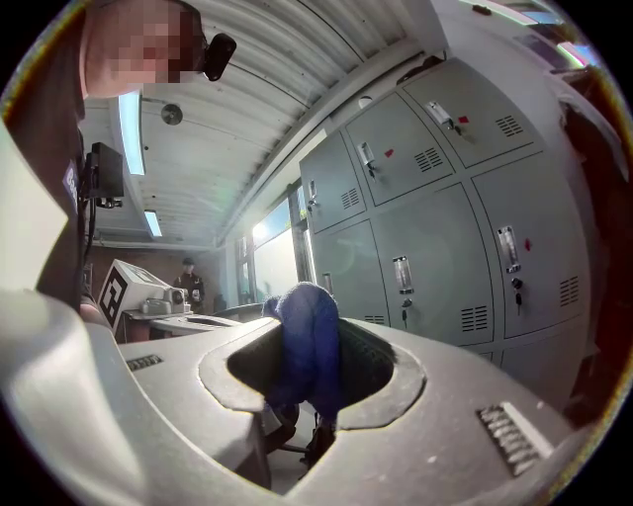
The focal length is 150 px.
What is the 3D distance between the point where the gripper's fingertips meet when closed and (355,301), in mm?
440

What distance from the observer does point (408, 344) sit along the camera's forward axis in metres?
0.058

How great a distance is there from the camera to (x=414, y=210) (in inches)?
14.69

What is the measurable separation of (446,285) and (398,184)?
1.057 ft

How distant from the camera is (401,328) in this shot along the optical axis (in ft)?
1.246

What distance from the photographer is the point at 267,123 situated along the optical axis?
1.335 m

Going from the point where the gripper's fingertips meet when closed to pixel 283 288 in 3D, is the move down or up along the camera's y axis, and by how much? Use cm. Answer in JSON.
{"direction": "down", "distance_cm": 56.5}

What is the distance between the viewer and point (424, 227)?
13.94 inches

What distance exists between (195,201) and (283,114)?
2.274 meters

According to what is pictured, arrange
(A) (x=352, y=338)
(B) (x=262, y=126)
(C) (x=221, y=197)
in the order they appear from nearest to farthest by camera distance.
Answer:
(A) (x=352, y=338), (B) (x=262, y=126), (C) (x=221, y=197)

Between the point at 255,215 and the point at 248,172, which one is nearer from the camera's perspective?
the point at 248,172

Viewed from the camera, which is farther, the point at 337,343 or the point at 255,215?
the point at 255,215

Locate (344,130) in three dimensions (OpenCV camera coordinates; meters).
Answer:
(0.127, -0.527, 0.552)

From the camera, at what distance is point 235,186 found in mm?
2288

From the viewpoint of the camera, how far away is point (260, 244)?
9.620 feet

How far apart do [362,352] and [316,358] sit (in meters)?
0.030

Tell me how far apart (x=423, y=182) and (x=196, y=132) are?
2178mm

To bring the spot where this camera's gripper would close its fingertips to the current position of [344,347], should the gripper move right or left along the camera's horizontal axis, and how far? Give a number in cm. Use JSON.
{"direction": "right", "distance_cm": 2.5}

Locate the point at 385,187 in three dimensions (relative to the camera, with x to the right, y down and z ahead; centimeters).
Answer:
(22.4, -20.2, 43.6)

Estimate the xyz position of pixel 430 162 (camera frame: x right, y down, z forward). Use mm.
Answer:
(332, -253, 332)

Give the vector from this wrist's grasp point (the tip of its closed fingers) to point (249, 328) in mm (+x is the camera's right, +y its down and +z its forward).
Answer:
(-31, -8, -31)

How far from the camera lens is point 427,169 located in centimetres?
34.1

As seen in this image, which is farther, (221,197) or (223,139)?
(221,197)

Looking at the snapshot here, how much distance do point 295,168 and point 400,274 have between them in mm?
1930

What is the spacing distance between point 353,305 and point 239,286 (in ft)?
11.970

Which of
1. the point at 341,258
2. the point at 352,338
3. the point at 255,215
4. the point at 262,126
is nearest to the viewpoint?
the point at 352,338

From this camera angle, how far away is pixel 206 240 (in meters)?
3.337
